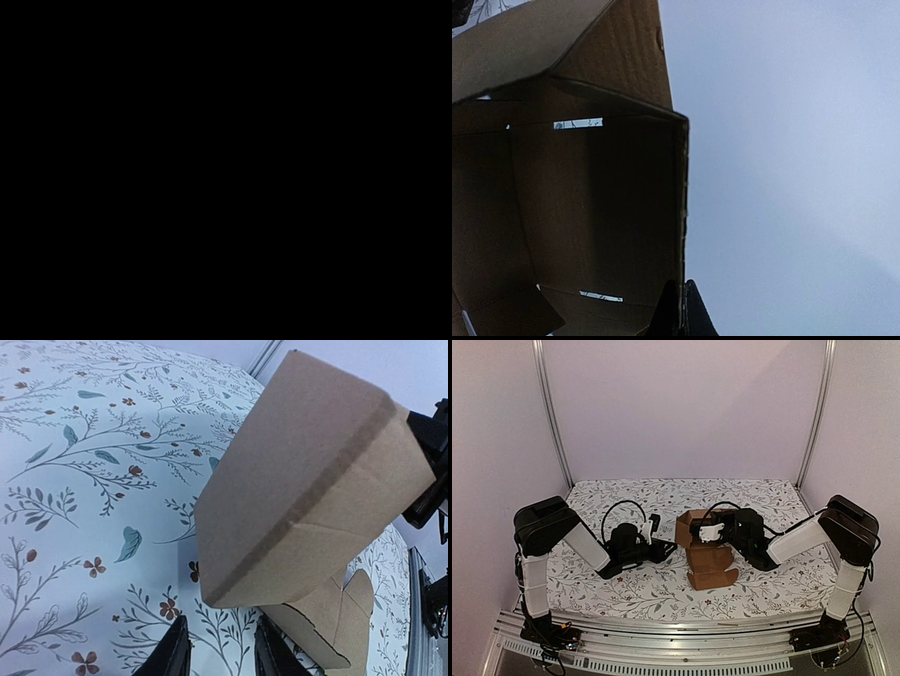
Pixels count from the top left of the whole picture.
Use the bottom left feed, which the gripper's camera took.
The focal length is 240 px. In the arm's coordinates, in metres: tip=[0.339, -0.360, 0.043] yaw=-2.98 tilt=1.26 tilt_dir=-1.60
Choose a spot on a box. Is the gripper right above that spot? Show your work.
Box: pixel (307, 480)
Going straight down, the gripper lands at: (184, 642)
Error right in the picture ~ -0.009 m (as if seen from straight overhead; perspective puts the point's pixel right of the landing spot)
Error up in the picture ~ 0.023 m
Picture right, in the arm's axes = (cos(yaw), sin(yaw)) = (cos(-2.98), sin(-2.98)) = (-0.987, -0.161)
Picture up, in the arm's axes = (-sin(yaw), cos(yaw)) = (0.161, -0.987)
Move = error right * picture right + error up * picture up = -0.009 * (-0.987, -0.161) + 0.023 * (0.161, -0.987) = (0.013, -0.021) m
Goal = tip + move = (0.339, -0.360) + (0.013, -0.021) = (0.352, -0.381) m
Length of the move = sqrt(0.013**2 + (-0.021)**2) = 0.025 m
Lined up (within 0.02 m)? 0.025 >= 0.02, so no
